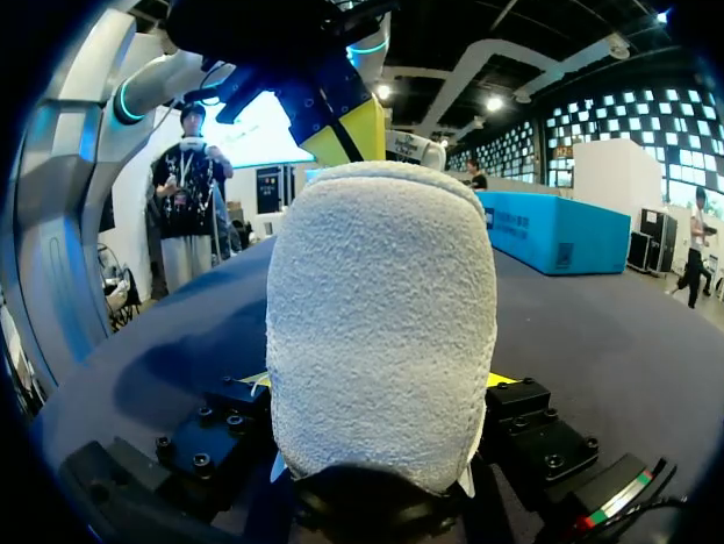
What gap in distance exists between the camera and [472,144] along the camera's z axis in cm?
596.9

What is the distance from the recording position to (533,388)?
0.066m

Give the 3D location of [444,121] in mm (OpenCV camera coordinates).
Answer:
(2298, -4383, 5815)

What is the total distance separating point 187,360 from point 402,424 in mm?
208

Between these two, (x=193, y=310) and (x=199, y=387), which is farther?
(x=193, y=310)

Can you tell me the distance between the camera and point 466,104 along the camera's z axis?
5.009 m

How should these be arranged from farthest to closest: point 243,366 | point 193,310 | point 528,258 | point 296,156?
point 296,156
point 528,258
point 193,310
point 243,366

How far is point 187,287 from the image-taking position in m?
0.340

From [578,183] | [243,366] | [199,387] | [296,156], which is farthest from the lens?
[578,183]

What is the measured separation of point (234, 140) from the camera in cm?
154.0

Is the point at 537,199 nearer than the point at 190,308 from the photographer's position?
No

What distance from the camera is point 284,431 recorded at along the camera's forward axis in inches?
2.14

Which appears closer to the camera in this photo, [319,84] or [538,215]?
[319,84]

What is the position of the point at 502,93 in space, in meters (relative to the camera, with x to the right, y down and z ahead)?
(3.527, -4.706, 4.296)

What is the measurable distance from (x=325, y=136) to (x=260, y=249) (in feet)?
1.756

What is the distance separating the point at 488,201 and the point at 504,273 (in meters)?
0.284

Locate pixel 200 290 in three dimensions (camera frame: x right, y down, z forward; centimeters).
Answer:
(-26.0, 2.7, 33.0)

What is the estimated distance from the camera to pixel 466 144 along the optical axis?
6.019m

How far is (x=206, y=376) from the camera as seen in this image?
0.152m

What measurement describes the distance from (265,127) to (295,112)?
1.935 m

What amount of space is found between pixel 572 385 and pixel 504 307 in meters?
0.139

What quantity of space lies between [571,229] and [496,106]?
6.866 m

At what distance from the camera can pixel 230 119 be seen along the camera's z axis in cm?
12.6
